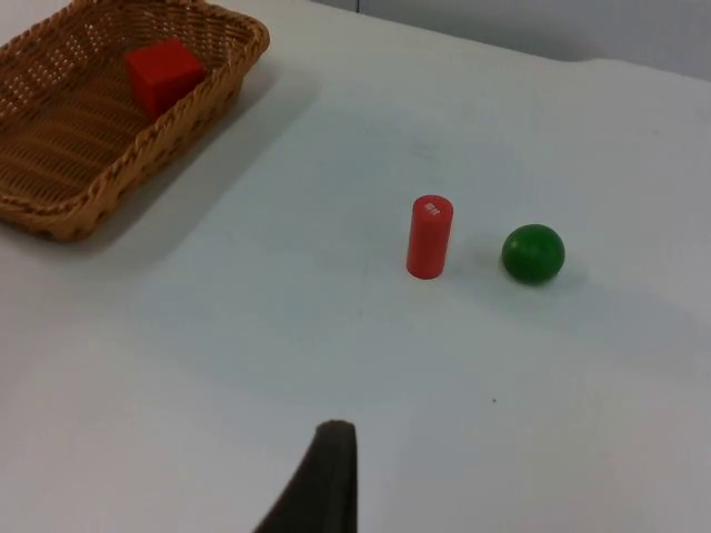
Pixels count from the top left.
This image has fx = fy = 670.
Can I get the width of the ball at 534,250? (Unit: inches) 1.7 in
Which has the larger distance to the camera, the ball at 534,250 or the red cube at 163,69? The red cube
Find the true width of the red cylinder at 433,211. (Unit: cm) 2.7 cm
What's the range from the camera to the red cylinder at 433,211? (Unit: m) 0.472 m
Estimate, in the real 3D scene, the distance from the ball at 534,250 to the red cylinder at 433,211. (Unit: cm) 7.9 cm
